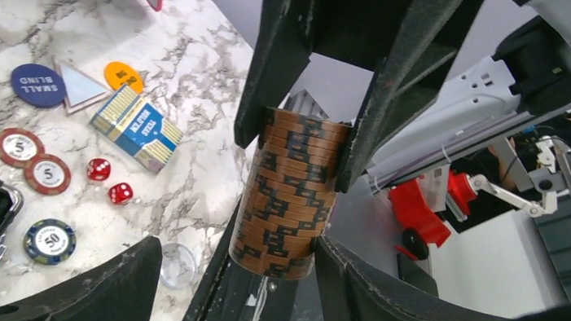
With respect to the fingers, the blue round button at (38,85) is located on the left.
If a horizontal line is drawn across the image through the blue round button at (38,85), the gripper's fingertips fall below it.
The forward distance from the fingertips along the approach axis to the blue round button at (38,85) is 229 mm.
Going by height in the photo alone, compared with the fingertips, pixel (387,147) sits higher.
